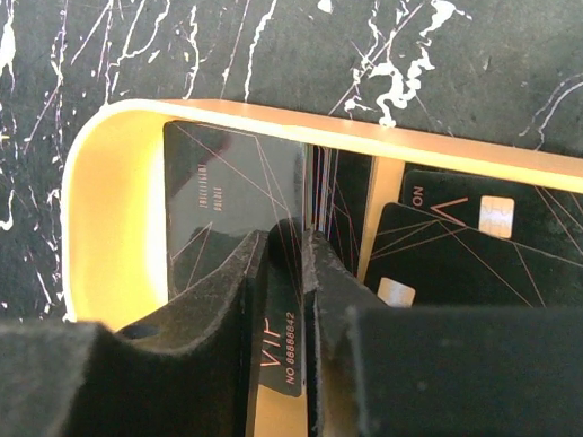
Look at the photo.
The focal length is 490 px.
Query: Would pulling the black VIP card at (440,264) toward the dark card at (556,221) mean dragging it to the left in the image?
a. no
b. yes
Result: a. no
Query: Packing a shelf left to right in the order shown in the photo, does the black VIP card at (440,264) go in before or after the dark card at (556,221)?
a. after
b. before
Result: b. before
